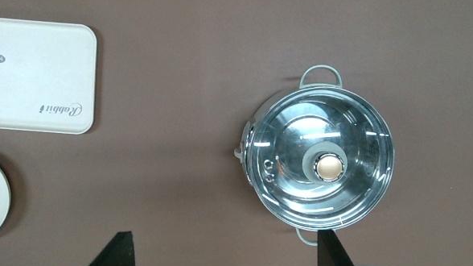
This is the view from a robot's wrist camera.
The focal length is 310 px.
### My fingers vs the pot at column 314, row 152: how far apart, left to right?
For the pot: 11.6 cm to the right.

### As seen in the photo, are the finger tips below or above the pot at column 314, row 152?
The finger tips appear below the pot at column 314, row 152 in the photo.

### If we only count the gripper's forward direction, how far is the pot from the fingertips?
The pot is 30.2 cm ahead.

